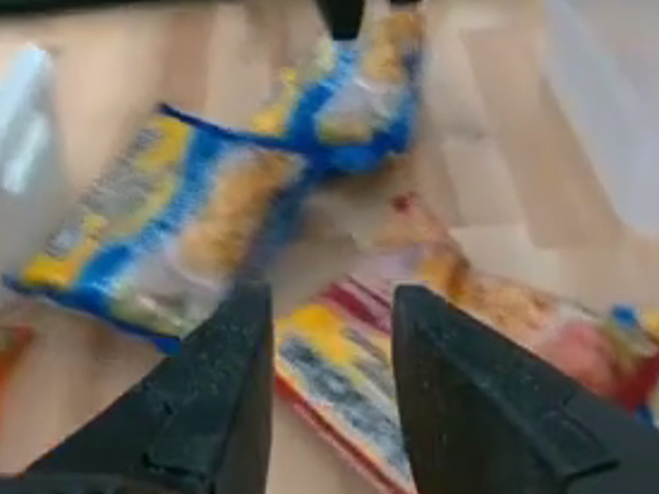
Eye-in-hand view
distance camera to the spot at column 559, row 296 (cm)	37.5
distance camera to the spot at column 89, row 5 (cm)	60.2
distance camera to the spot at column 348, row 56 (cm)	44.1
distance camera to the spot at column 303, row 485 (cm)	31.5
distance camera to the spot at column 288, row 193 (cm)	39.7
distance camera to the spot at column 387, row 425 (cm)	29.9
